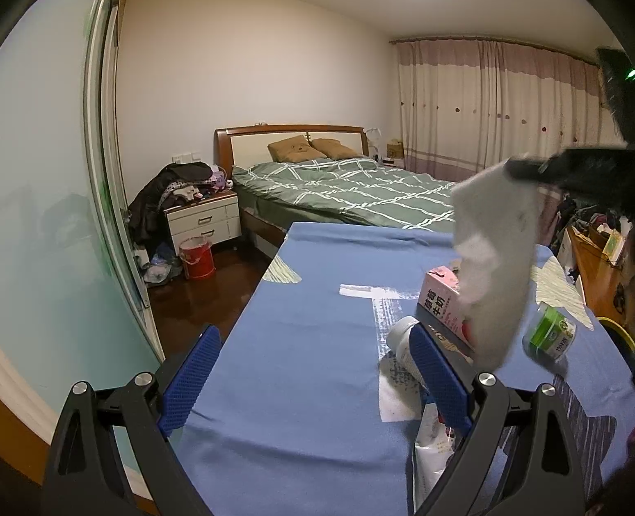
In this image, which is closer: the blue tablecloth located at (306, 359) or the point at (307, 148)?
The blue tablecloth located at (306, 359)
Which is the more faraway one, the point at (320, 81) or the pink milk carton?
The point at (320, 81)
Give the pixel coordinates of a white plastic bag.
(431, 461)
